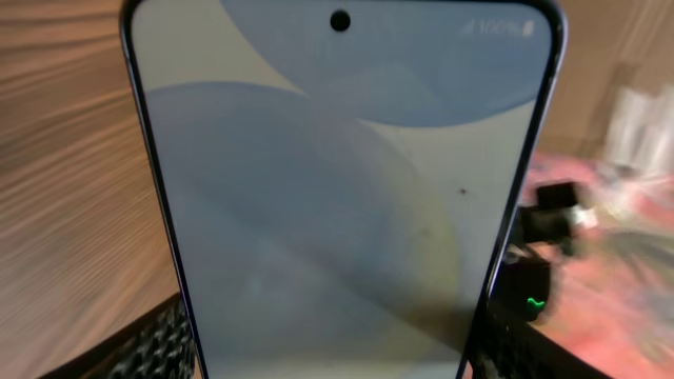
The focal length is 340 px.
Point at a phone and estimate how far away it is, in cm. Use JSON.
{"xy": [342, 114], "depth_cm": 6.2}
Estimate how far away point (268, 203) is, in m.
0.070
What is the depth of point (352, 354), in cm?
9.0
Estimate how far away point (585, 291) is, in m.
1.004
